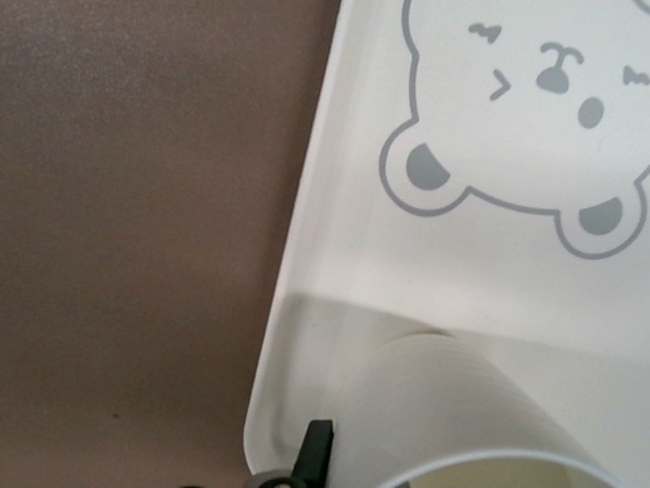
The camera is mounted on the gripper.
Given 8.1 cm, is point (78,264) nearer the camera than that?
No

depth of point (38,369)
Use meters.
I'd say 0.190 m.

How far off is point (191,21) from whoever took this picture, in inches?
Around 6.5 in.

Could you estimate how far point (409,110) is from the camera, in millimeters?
It's 164 mm away.

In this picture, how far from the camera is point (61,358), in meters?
Point (61,358) sits about 0.189 m away.

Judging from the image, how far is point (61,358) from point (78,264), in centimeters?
About 3.6 cm, straight-line.

